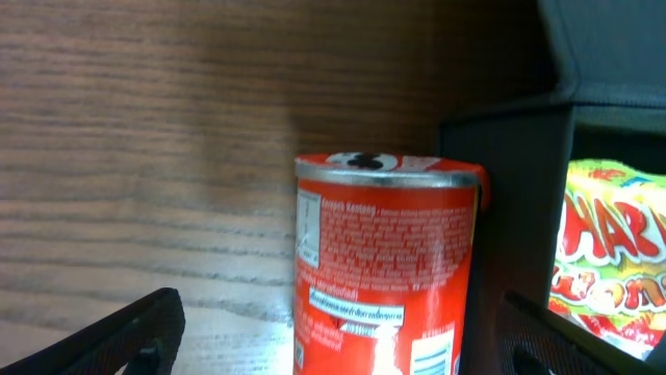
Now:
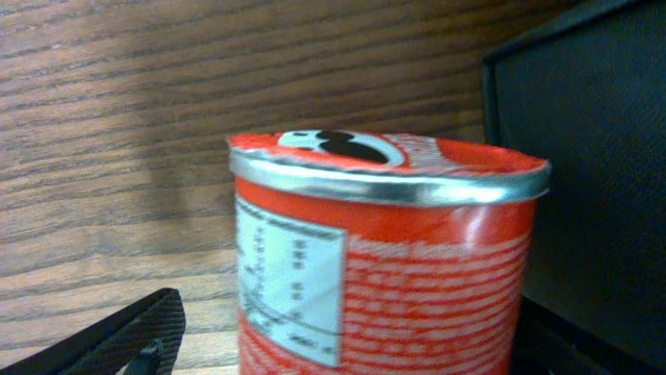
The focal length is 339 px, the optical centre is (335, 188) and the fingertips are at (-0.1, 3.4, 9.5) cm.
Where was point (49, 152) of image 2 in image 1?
[116, 113]
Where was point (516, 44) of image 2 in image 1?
[457, 119]
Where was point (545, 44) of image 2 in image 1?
[472, 122]
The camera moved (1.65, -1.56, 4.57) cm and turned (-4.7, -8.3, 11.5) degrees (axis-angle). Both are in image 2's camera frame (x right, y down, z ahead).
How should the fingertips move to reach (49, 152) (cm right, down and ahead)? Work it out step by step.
Same point in image 1: (116, 113)
Lens distortion: small
Corrected for the turn = (116, 113) rotated by (4.7, 8.3, -11.5) degrees = (165, 129)
Disparity in x = 165 - 49 = 116 px
Pixels from centre = 165 - 335 = -170 px
Depth = (focal length · move right - pixels from centre · move ahead) / disparity = (339 · 1.65 - (-170) · 4.57) / 116 = (559.35 - (-776.9)) / 116 = 1336.25 / 116 = 11.5 cm
Right of the camera = (x - centre x) · depth / focal length = (49 - 335) · 11.5 / 339 = -9.7 cm
Down from the camera = (y - centre y) · depth / focal length = (152 - 188) · 11.5 / 339 = -1.2 cm
Offset = (right, down, depth) - fingertips = (-9.7, -1.2, 11.5) - (-0.1, 3.4, 9.5) = (-9.6, -4.6, 2.0) cm
Between the fingers? no
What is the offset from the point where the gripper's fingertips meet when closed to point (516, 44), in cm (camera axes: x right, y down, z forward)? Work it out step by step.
Same point in image 1: (457, 119)
Lens distortion: small
Corrected for the turn = (457, 119) rotated by (4.7, 8.3, -11.5) degrees = (498, 54)
Disparity in x = 498 - 516 = -18 px
Pixels from centre = 498 - 335 = 163 px
Depth = (focal length · move right - pixels from centre · move ahead) / disparity = (339 · 1.65 - 163 · 4.57) / (-18) = (559.35 - 744.91) / (-18) = -185.56 / (-18) = 10.3 cm
Right of the camera = (x - centre x) · depth / focal length = (516 - 335) · 10.3 / 339 = 5.5 cm
Down from the camera = (y - centre y) · depth / focal length = (44 - 188) · 10.3 / 339 = -4.4 cm
Offset = (right, down, depth) - fingertips = (5.5, -4.4, 10.3) - (-0.1, 3.4, 9.5) = (5.6, -7.8, 0.8) cm
Between the fingers? no
